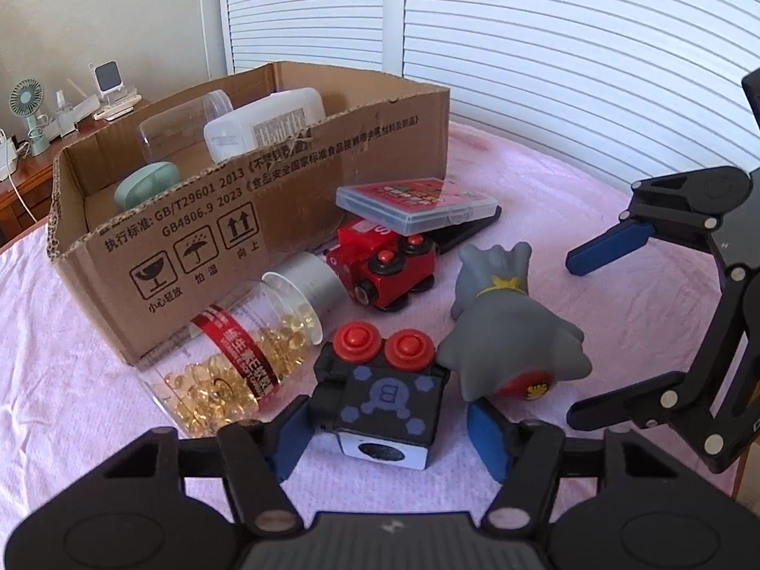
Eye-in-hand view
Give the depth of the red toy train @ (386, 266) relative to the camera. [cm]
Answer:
18.7
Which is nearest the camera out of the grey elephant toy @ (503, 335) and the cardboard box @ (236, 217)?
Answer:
grey elephant toy
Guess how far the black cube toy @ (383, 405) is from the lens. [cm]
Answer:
13.7
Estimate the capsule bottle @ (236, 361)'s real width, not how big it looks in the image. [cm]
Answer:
4.1
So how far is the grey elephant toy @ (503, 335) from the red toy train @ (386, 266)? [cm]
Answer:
6.9
